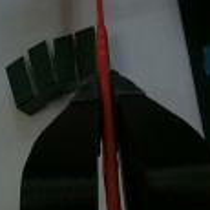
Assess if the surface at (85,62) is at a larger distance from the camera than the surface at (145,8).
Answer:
no
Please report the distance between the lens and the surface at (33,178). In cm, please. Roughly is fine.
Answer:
7 cm
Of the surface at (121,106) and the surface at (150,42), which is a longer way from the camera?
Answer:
the surface at (150,42)
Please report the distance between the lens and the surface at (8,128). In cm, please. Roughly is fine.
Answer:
32 cm
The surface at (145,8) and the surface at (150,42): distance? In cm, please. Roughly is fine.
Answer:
3 cm
